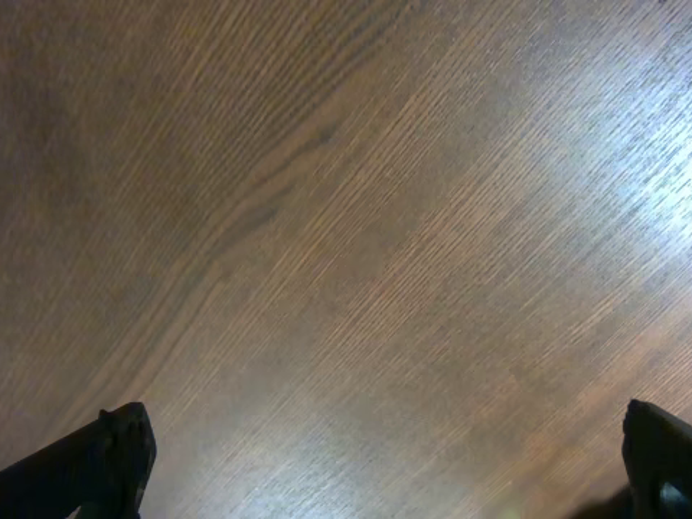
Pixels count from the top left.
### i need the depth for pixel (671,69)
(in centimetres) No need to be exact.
21 centimetres

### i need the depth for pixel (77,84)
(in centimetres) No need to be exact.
23 centimetres

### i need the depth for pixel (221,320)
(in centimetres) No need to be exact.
27 centimetres

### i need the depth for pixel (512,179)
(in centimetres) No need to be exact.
24 centimetres

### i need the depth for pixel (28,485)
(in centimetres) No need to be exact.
7 centimetres

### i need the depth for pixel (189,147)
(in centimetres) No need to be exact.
24 centimetres

